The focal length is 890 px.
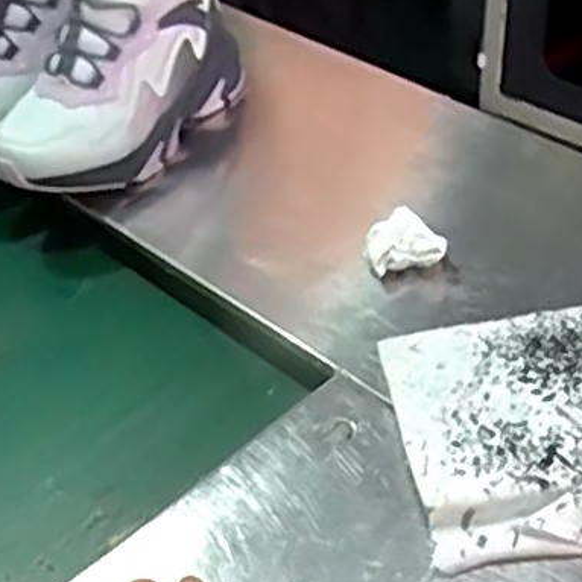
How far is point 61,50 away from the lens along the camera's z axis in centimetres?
70.0

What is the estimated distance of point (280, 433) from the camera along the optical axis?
20.20 inches

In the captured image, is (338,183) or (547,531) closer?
(547,531)

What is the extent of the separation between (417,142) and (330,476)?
0.343m

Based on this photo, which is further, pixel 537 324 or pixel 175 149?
pixel 175 149

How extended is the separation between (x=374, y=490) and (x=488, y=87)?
169.1cm

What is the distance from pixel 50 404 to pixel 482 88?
1.649 meters

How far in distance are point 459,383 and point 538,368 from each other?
4.8cm

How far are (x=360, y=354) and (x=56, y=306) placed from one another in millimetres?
243

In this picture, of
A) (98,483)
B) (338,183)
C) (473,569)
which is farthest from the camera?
(338,183)

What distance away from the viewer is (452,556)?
16.98 inches

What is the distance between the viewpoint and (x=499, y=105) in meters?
2.049

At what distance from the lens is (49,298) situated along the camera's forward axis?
26.55 inches

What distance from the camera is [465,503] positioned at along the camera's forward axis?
1.449 feet

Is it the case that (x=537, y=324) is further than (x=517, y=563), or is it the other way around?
(x=537, y=324)

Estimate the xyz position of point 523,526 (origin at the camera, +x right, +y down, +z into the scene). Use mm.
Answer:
(117, 117, 431)

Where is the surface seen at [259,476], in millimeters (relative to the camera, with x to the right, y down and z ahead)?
(-18, 104, 492)

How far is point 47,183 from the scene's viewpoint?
2.243 feet

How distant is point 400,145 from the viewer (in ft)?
2.442

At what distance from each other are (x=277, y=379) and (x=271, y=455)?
3.86 inches

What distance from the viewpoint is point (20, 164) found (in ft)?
2.207

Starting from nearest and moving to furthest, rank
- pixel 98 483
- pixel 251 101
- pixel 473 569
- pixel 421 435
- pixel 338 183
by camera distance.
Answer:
1. pixel 473 569
2. pixel 421 435
3. pixel 98 483
4. pixel 338 183
5. pixel 251 101

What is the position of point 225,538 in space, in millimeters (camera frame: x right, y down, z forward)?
(-35, 131, 460)
